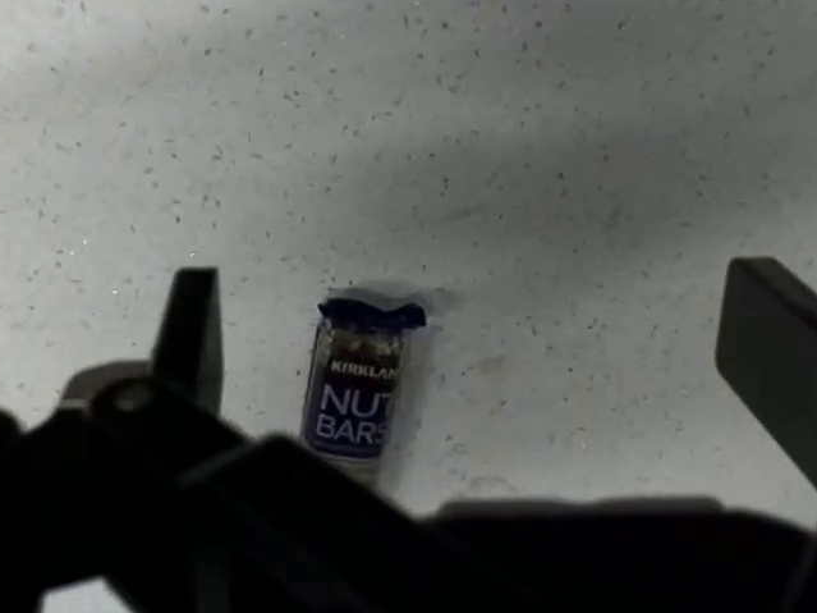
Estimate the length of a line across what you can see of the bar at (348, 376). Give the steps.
Actual size ≈ 3.7 cm
Edge pixels: (310, 364), (399, 392)
Apparent size = √((399 - 310)² + (392 - 364)²) = 93 px
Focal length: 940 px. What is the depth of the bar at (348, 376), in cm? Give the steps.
Depth = focal length · actual size / apparent size = 940 · 3.7 / 93 = 37.4 cm
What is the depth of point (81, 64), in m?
0.332
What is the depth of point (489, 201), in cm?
36.1
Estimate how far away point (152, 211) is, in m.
0.354
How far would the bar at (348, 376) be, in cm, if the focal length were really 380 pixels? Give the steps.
Depth = focal length · actual size / apparent size = 380 · 3.7 / 93 = 15.1 cm
